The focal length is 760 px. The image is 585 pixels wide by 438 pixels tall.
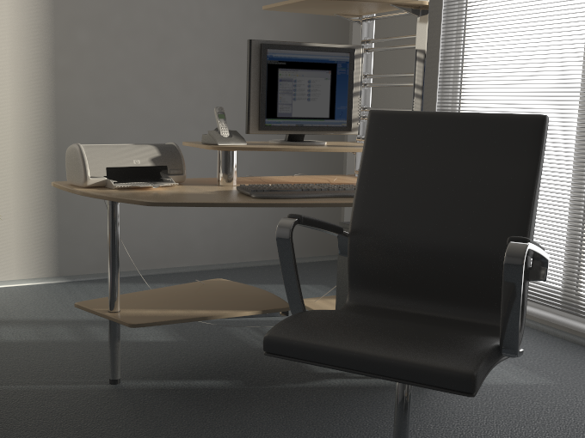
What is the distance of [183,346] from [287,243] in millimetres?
1603

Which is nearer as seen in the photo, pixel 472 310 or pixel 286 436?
pixel 472 310

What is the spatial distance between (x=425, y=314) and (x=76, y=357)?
1642mm

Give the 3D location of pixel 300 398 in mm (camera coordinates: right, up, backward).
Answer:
(29, -655, -2767)

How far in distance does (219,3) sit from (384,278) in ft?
9.82

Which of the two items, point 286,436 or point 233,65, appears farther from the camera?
point 233,65

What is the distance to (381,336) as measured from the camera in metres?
1.72

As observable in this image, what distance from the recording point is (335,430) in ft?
8.23

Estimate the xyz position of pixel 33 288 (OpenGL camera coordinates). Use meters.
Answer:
(-1.46, -0.39, -4.22)

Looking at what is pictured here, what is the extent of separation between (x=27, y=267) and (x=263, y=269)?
1475mm

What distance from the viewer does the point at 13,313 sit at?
370 centimetres

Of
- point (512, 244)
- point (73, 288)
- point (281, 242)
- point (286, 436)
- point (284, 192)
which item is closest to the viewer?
point (512, 244)

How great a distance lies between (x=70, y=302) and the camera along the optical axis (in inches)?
155

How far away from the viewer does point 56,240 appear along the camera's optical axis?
4.35 metres

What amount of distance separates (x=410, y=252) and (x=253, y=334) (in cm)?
159

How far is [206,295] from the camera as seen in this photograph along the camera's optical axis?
308cm

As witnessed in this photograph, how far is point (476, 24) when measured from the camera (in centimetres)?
418

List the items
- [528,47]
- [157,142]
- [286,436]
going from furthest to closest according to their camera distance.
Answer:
[157,142] > [528,47] > [286,436]

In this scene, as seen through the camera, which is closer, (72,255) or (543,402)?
(543,402)

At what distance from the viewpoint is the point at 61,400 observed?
2653mm

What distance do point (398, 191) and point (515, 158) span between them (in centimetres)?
31

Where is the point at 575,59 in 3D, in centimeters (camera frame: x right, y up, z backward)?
(136, 77, -378)

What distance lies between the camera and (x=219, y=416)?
102 inches
